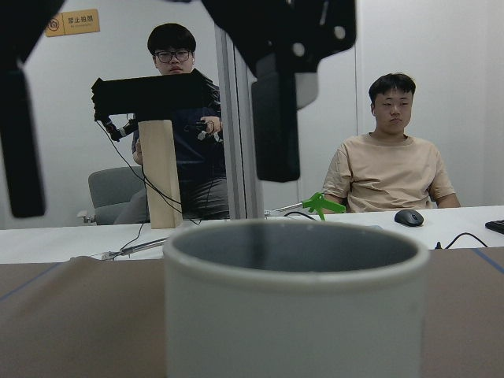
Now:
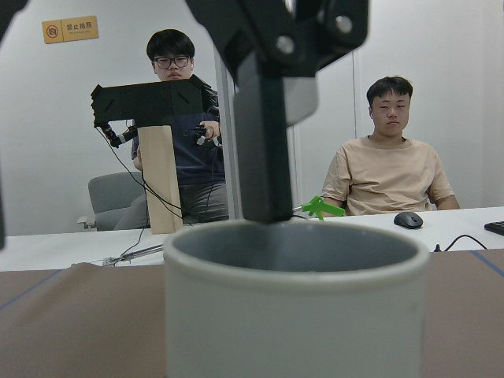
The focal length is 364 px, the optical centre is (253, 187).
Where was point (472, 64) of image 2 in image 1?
[475, 62]
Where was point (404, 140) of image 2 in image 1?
[406, 138]
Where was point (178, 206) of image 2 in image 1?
[178, 201]
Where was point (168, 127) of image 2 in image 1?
[169, 121]
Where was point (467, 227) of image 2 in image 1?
[468, 225]
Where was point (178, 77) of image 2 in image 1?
[179, 71]
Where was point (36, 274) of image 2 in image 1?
[35, 267]
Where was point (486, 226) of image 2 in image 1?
[487, 224]
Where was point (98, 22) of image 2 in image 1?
[99, 15]
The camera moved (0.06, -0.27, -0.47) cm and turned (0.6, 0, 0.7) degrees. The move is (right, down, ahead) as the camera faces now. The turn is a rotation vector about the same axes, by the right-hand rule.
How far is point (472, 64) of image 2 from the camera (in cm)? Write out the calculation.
In image 1: (475, 62)
Lens distortion: small
Corrected for the turn = (475, 62) rotated by (-0.6, 0, -0.7) degrees = (473, 64)
Disparity in x = 473 − 472 = 1 px, too small to triangulate
Depth by eye ≈ 239.3 cm
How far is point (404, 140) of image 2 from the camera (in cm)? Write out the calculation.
In image 1: (406, 138)
Lens distortion: small
Corrected for the turn = (406, 138) rotated by (-0.6, 0, -0.7) degrees = (405, 140)
Disparity in x = 405 − 404 = 1 px, too small to triangulate
Depth by eye ≈ 177.3 cm
